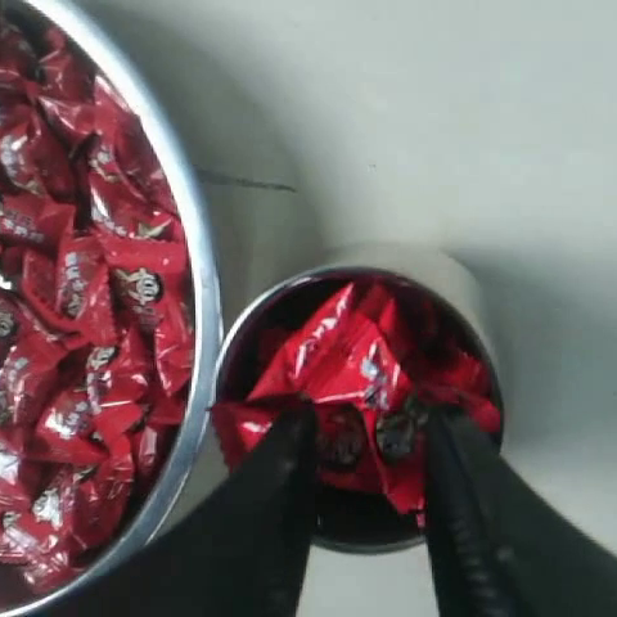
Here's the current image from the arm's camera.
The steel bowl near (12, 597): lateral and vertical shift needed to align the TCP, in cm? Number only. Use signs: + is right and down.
[-12.3, 10.6]
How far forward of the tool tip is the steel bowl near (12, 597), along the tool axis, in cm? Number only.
6.7
